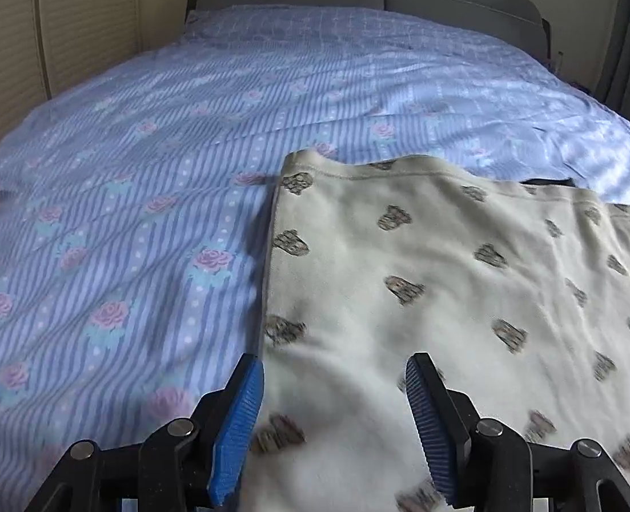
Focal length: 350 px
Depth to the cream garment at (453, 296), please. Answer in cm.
18.2
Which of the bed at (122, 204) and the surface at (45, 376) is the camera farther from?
bed at (122, 204)
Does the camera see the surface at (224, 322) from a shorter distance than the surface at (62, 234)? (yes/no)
yes
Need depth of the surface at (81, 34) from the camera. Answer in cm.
111.4
